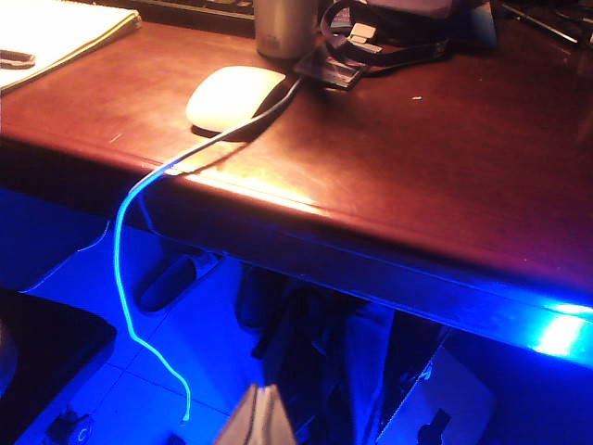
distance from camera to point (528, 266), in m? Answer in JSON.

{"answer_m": 0.241}

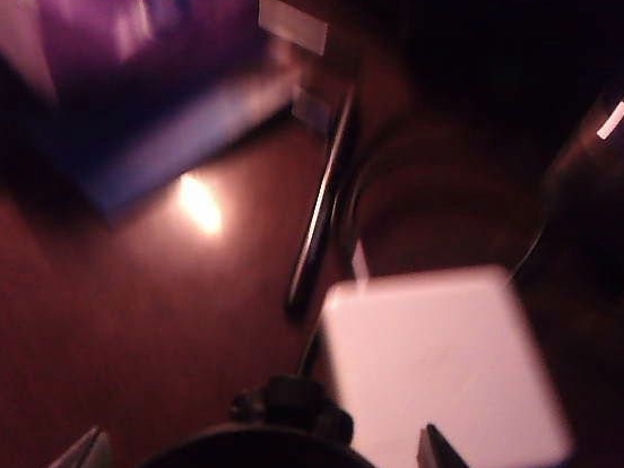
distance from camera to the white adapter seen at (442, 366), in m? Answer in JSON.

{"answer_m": 0.198}

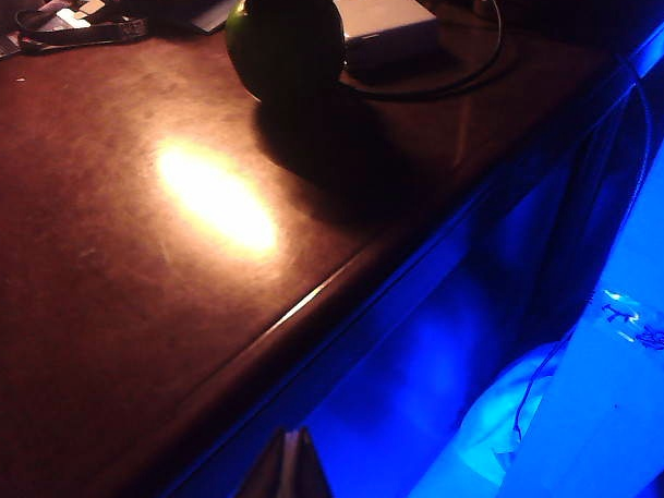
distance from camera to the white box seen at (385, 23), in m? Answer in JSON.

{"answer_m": 0.384}

